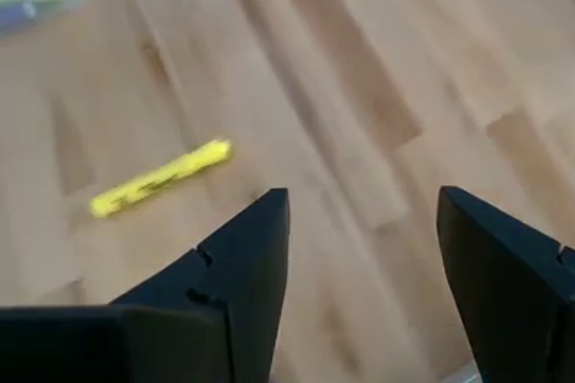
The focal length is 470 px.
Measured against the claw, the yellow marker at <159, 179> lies left.
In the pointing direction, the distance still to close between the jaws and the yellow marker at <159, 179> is 25 centimetres.
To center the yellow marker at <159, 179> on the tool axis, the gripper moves 15 centimetres to the left and 12 centimetres down.
